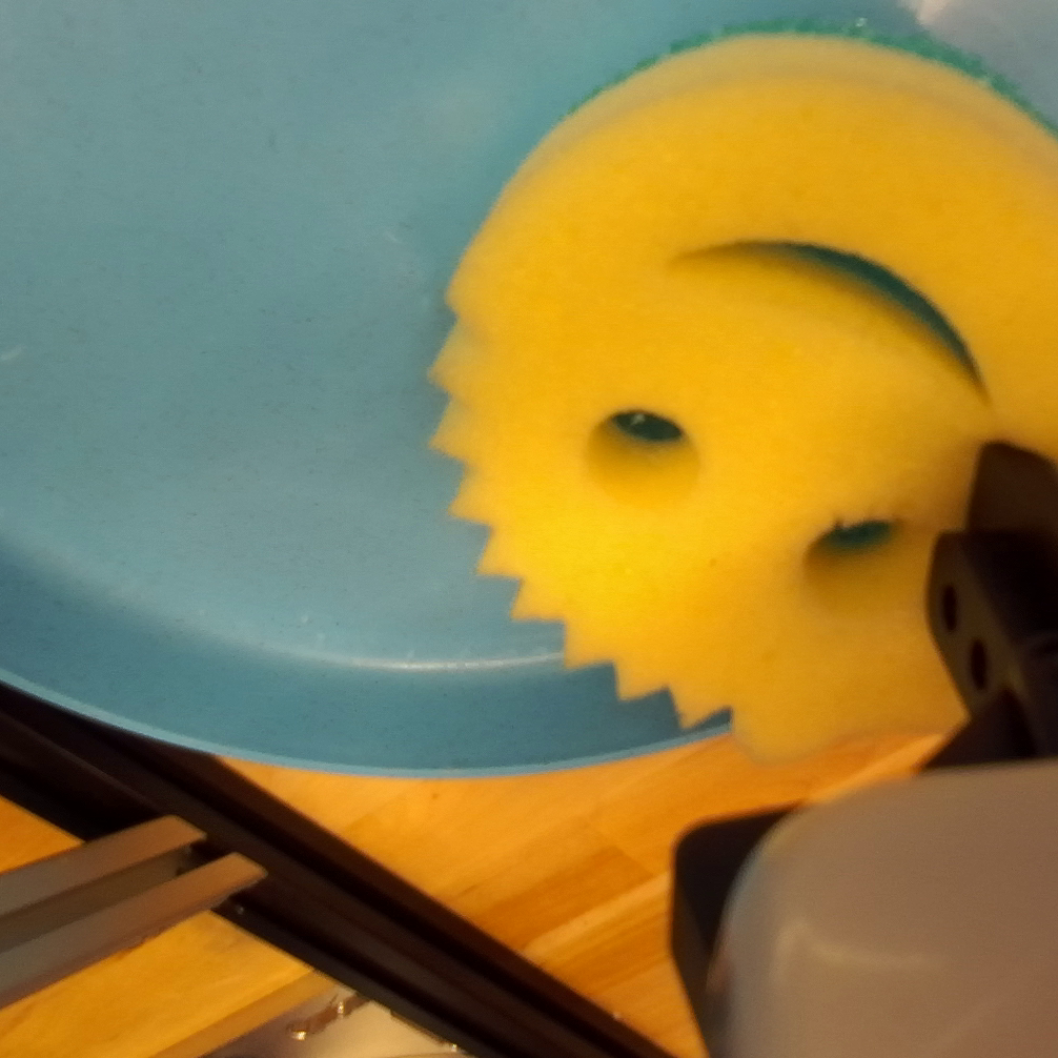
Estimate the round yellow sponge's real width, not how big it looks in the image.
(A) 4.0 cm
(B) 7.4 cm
B
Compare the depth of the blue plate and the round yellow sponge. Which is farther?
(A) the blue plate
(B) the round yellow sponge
A
